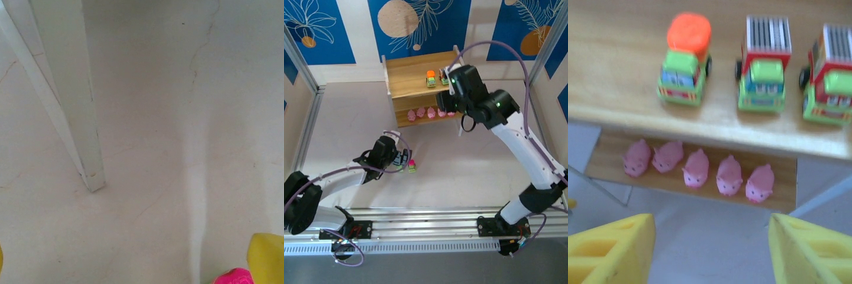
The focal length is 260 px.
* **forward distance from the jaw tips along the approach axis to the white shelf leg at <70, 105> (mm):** 15
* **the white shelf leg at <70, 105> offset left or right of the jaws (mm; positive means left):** +18
